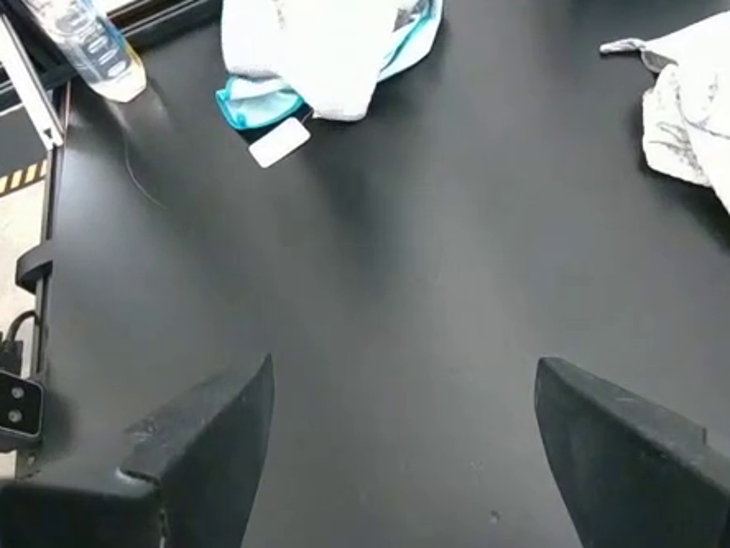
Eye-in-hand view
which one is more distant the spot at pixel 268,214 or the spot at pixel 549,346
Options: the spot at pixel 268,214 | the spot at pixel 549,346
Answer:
the spot at pixel 268,214
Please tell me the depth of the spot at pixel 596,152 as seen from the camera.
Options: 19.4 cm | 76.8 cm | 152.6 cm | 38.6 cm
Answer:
38.6 cm
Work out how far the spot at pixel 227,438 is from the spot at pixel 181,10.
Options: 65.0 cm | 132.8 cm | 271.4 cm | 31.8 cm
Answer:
65.0 cm
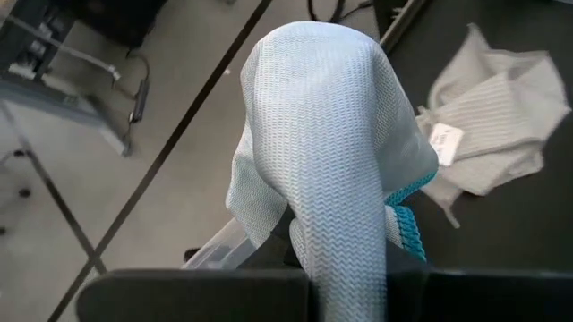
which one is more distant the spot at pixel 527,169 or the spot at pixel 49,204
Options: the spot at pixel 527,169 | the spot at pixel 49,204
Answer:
the spot at pixel 49,204
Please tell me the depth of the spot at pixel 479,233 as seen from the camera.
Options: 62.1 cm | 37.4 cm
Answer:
37.4 cm
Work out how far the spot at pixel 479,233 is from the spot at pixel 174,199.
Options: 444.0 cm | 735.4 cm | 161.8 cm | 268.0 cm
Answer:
161.8 cm
